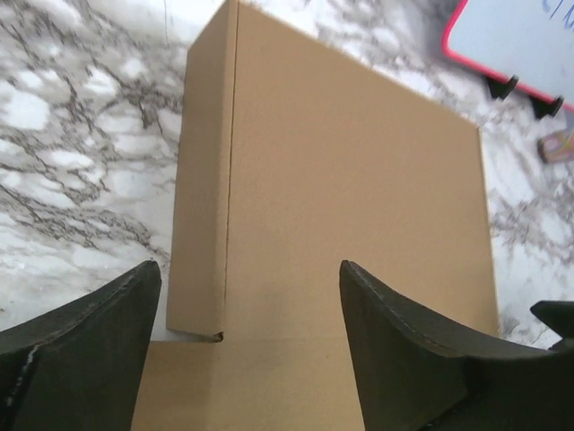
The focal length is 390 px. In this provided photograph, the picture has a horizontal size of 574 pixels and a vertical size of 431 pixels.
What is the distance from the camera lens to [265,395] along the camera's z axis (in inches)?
7.16

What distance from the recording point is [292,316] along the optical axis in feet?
0.65

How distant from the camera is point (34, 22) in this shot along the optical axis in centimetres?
20.4

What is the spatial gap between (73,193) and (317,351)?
0.506 feet

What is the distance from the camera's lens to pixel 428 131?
0.31m

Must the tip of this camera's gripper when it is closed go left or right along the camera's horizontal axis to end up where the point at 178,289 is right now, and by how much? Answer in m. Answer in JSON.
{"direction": "left", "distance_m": 0.045}

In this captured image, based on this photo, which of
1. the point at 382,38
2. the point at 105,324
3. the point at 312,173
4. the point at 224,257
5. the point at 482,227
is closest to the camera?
the point at 105,324

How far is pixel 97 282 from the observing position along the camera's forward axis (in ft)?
0.66

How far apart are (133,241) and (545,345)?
533 mm

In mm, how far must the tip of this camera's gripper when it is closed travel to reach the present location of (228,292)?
36

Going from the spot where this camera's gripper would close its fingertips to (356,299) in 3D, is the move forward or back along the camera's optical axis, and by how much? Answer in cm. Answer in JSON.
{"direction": "back", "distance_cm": 2.5}

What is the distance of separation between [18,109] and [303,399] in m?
0.21

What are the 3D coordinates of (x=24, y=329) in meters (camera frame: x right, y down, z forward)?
(-0.057, 0.025, 0.080)

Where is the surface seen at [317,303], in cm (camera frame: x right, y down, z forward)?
(1.6, 4.7, 20.9)

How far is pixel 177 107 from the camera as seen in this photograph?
0.25 m

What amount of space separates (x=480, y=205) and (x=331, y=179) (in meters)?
0.17

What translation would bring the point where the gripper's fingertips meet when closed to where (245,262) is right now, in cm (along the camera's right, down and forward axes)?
(-0.5, 0.2, 3.9)

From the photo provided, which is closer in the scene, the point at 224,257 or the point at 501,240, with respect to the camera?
the point at 224,257

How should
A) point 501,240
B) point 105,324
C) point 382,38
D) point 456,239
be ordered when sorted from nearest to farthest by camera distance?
1. point 105,324
2. point 456,239
3. point 382,38
4. point 501,240

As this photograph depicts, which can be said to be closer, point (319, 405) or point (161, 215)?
point (319, 405)

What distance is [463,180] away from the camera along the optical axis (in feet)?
1.07

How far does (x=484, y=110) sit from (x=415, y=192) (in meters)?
0.31

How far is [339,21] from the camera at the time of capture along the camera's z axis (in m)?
0.37

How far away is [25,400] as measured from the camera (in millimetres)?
63

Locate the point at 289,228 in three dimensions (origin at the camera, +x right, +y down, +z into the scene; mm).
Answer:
(1, 7, 207)

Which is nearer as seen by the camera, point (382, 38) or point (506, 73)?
point (382, 38)

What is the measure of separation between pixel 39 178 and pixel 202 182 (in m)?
0.08
